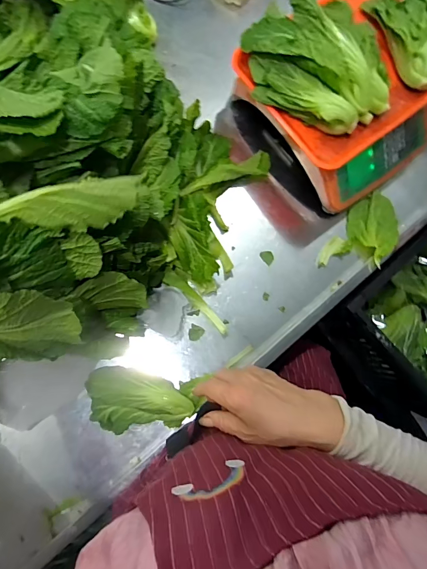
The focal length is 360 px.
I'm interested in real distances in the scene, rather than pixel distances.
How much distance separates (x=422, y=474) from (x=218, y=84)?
66.0 cm

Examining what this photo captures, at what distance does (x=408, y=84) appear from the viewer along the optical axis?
0.527 metres

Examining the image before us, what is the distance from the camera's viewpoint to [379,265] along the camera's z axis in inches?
22.77

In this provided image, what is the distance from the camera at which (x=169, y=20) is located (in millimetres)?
680

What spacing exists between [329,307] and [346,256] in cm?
10.4

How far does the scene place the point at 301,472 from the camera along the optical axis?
29.1 centimetres

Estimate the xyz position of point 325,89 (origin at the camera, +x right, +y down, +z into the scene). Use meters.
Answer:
(0.156, -0.273, 0.503)

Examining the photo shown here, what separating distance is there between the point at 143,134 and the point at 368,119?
322 mm

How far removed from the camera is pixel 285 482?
28.0cm

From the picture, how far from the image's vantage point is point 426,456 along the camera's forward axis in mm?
363

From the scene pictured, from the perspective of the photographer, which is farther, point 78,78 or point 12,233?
point 78,78

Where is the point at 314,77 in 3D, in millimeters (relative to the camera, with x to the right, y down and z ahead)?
(141, -289, 503)

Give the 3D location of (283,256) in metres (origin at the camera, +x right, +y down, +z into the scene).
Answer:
(0.120, -0.047, 0.610)

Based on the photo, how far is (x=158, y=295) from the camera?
0.580m

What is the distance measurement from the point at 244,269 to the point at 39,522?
0.483 meters

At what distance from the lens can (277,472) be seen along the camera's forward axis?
295 millimetres

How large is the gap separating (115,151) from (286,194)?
0.334 metres

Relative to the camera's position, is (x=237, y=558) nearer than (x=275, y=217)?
Yes

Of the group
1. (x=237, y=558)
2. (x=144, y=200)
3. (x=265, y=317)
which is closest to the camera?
(x=237, y=558)

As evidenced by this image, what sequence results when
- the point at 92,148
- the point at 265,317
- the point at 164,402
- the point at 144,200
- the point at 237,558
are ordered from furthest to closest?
the point at 265,317 → the point at 164,402 → the point at 144,200 → the point at 92,148 → the point at 237,558

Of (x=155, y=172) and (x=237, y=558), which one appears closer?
(x=237, y=558)

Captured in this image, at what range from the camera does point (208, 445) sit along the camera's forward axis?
366mm

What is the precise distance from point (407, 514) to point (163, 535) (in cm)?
16.6
